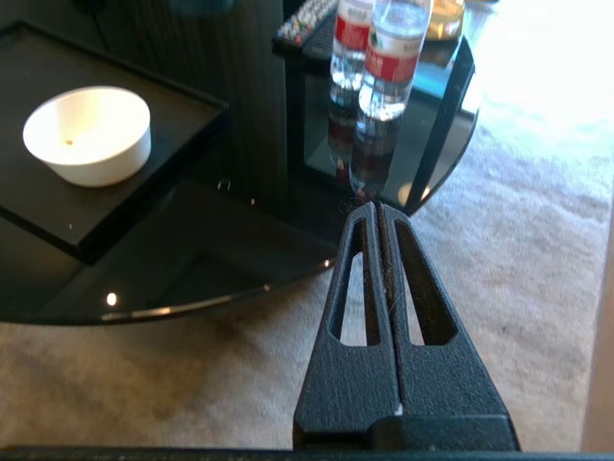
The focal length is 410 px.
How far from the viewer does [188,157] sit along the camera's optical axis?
490mm

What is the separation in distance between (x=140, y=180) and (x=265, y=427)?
0.49 metres

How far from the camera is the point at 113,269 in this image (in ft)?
1.32

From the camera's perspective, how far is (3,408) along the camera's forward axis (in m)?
0.75

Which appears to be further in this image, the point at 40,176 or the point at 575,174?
the point at 575,174

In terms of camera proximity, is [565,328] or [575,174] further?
[575,174]

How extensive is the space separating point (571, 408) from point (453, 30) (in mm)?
727

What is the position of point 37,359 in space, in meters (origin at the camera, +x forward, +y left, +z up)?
(0.800, 0.492, -0.236)

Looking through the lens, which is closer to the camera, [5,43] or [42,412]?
[5,43]

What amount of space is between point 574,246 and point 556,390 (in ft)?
1.25

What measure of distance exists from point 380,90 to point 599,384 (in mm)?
744

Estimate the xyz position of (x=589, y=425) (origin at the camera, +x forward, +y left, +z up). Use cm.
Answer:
(72.9, -53.5, -37.0)

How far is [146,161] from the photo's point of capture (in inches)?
18.72

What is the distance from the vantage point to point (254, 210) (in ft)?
1.45

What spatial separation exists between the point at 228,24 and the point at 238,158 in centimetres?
30.4

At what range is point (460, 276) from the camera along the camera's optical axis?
90.9cm

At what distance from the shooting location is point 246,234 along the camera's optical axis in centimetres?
42.3

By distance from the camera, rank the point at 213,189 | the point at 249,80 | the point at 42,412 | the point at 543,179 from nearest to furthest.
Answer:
1. the point at 213,189
2. the point at 249,80
3. the point at 42,412
4. the point at 543,179

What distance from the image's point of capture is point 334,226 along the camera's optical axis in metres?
0.43

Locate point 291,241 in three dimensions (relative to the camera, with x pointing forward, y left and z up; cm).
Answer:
(41.9, 1.4, -1.0)

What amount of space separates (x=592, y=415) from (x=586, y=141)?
2.742ft

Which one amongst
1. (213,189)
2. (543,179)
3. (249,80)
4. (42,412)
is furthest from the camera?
(543,179)

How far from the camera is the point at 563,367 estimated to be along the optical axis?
789mm
